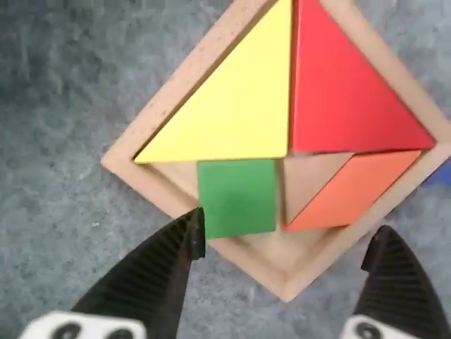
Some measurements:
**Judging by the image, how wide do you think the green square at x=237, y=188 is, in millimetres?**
35

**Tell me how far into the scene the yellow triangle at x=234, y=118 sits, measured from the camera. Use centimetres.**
13.9

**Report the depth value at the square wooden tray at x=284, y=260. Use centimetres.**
16.9

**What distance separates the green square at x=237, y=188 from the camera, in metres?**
0.146

